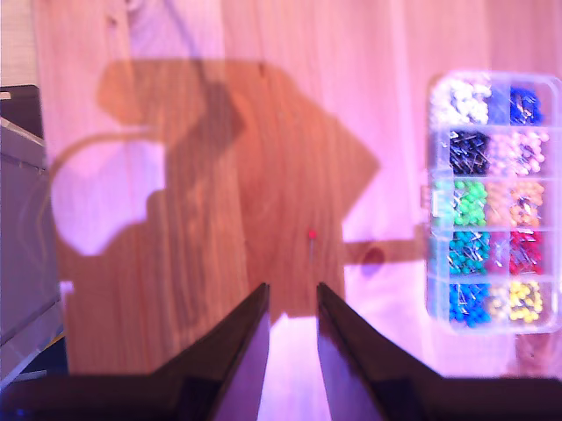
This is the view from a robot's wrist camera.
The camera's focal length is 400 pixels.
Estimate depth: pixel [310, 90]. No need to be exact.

200 mm

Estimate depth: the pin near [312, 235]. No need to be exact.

198 mm

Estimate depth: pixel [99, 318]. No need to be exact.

187 mm

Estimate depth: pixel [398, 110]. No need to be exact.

205 mm

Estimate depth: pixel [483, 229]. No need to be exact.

197 mm

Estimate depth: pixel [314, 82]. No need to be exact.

200 mm

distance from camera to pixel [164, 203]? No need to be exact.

191 mm

